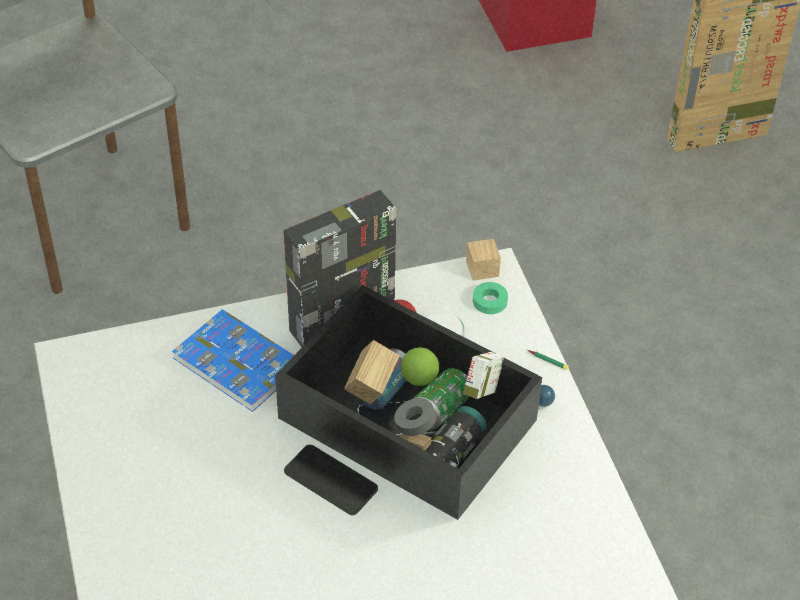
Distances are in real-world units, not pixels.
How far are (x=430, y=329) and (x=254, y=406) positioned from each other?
0.343 metres

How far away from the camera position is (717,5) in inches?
154.23

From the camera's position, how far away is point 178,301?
3.870 meters

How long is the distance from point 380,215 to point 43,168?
1791 mm

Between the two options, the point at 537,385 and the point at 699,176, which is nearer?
the point at 537,385

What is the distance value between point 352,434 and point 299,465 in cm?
11.4

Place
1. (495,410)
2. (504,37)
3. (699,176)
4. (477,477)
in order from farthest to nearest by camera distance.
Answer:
(504,37) → (699,176) → (495,410) → (477,477)

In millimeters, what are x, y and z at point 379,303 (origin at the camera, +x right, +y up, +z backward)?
(-37, -6, -2757)

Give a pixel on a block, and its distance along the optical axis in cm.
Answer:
(371, 372), 262.0 cm

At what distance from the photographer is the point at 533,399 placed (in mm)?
2647

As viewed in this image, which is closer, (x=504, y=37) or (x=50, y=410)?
(x=50, y=410)

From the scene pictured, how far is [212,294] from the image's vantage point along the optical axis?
3888 mm

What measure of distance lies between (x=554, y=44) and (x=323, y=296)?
6.852ft

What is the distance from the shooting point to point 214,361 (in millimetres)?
2778

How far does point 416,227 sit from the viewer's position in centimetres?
406.3

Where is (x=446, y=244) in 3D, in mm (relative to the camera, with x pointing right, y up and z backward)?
(122, 146, -4021)

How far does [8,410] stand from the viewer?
3.626 m

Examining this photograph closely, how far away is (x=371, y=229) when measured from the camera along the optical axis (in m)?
2.702

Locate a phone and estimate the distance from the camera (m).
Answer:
(331, 479), 2.619 m
